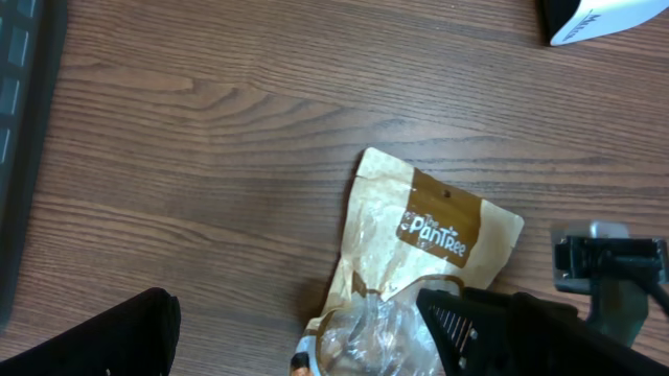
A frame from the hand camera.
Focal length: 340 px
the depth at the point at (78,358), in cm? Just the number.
6.3
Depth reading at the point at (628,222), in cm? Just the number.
29.7
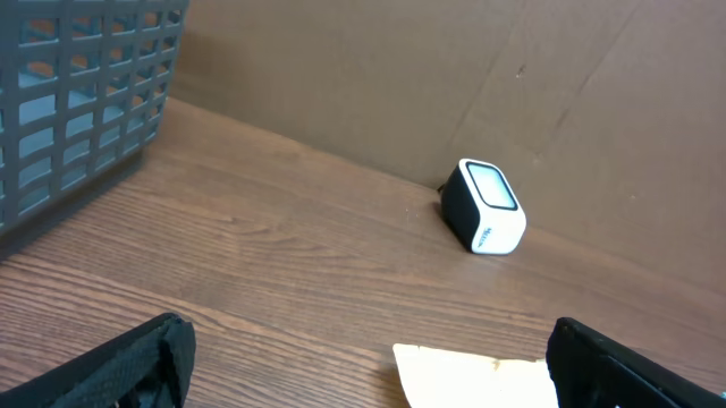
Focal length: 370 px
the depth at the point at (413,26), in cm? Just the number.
53.6
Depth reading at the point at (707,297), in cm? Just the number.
68.3
